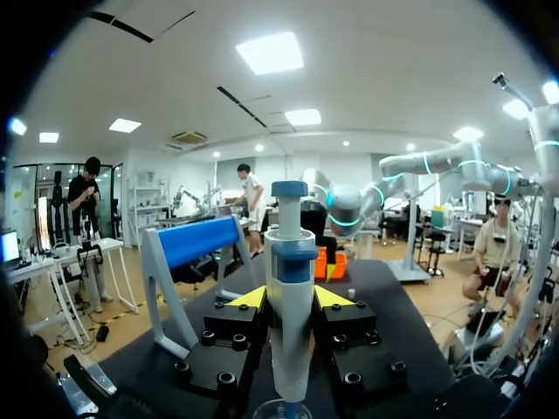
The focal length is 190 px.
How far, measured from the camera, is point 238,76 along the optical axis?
1.741 m

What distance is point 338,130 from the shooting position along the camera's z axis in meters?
3.705

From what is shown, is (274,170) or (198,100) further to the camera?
(274,170)

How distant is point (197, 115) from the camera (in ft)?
8.676

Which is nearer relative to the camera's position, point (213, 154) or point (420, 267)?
point (420, 267)

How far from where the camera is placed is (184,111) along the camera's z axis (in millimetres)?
2359

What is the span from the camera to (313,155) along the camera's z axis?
5.426 m

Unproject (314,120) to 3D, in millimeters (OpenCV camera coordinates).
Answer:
(500, -1904, 3256)

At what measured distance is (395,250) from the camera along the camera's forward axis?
3.517 meters

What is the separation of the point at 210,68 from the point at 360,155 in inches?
189.59

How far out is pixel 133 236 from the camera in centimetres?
332.0

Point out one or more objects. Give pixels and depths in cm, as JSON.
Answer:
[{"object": "pipette", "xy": [288, 324], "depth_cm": 11.2}]

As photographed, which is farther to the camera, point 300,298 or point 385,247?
point 385,247

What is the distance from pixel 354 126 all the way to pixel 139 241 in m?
5.505

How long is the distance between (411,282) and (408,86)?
106.40 inches

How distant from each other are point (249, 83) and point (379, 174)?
4586mm

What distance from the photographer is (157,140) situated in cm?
328.4

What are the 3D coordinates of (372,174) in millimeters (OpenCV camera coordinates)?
(2557, -1339, 5133)
